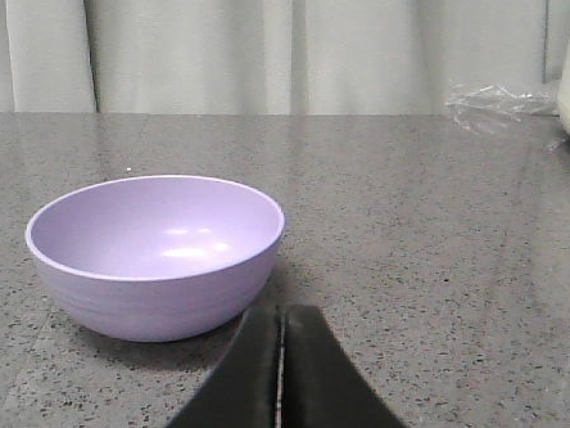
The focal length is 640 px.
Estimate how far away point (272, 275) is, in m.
0.41
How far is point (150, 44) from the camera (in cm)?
77.4
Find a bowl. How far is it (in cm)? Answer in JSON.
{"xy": [149, 258], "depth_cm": 38.7}
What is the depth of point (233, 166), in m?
0.61
